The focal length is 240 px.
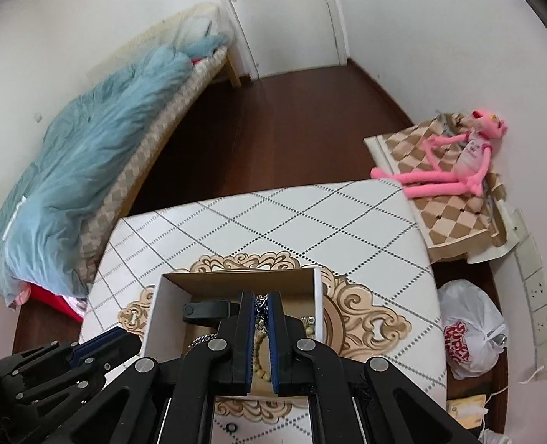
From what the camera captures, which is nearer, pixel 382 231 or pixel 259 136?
pixel 382 231

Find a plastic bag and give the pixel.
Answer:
(471, 330)

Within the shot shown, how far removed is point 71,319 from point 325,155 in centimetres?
161.2

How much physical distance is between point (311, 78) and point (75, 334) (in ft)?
8.025

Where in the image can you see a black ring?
[230,428]

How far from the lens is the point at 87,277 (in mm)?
443

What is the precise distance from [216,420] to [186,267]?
0.224 metres

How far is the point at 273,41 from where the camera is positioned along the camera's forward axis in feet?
5.574

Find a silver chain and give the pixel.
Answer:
(261, 308)

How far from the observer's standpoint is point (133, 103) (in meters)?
0.685

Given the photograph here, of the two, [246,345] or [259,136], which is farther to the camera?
[259,136]

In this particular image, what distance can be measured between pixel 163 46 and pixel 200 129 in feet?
2.388

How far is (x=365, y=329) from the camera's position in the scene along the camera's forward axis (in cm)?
22.9

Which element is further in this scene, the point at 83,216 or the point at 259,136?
the point at 259,136

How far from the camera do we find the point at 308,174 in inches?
41.45

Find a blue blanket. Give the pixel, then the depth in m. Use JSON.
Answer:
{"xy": [90, 146], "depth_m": 0.530}

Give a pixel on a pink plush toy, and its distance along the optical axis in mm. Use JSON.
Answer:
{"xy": [454, 165], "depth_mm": 571}

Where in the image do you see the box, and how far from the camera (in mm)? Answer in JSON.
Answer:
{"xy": [318, 303], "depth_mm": 191}

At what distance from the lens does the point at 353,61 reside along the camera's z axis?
169.5 centimetres

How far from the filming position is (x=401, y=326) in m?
0.218

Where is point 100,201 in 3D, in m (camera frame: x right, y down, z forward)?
(-0.471, -0.064, 0.522)

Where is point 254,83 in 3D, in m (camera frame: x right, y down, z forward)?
(-0.159, -1.314, 1.956)

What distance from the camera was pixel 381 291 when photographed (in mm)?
249
